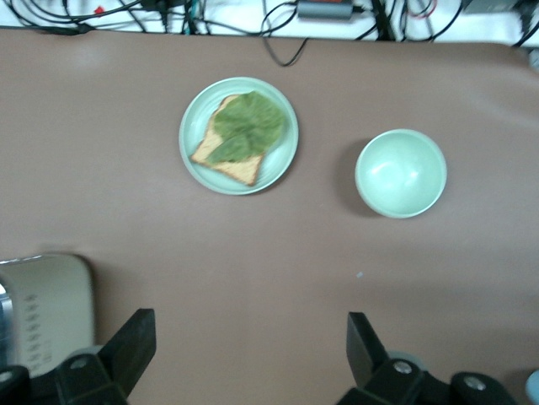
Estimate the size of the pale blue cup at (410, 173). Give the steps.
True size ≈ 13.6 cm
Edge pixels: (355, 173), (445, 173)
Apparent size = 445 − 355 = 90 px
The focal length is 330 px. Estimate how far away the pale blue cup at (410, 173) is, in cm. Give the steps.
Depth = focal length × true size ÷ apparent size = 330 × 13.6 ÷ 90 = 49.9 cm
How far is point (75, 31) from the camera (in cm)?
59.3
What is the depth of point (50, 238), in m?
0.58
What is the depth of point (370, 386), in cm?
9.3
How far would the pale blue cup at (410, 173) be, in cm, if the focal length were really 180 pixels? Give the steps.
Depth = focal length × true size ÷ apparent size = 180 × 13.6 ÷ 90 = 27.2 cm
